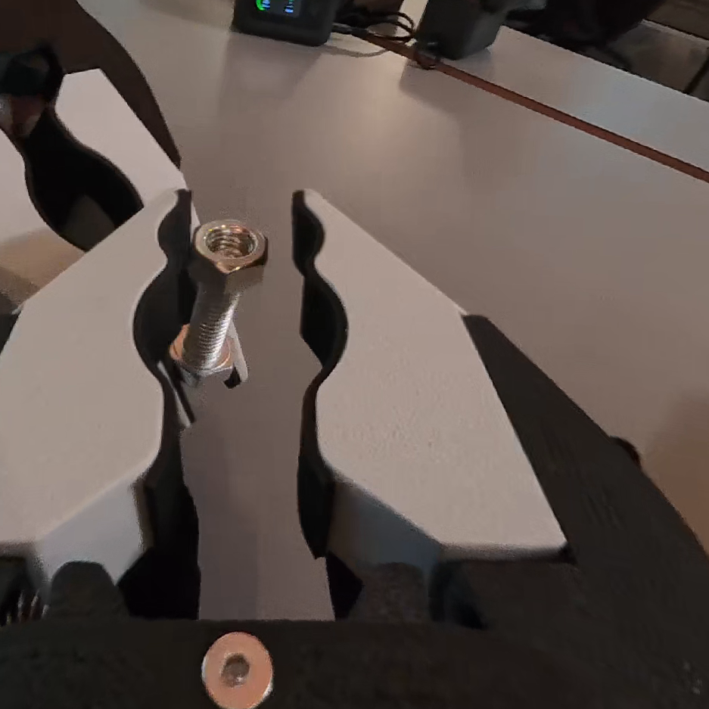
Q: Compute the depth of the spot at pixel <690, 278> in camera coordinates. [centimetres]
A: Roughly 36.2 centimetres.
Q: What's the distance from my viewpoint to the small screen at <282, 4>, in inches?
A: Depth: 16.0 inches.
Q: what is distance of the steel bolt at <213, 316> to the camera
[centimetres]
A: It's 14.0 centimetres away.
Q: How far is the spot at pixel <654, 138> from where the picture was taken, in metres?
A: It's 0.485 metres away.
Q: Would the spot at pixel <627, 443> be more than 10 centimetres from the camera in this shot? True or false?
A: True.
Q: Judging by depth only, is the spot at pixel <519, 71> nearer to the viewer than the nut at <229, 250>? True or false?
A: False.
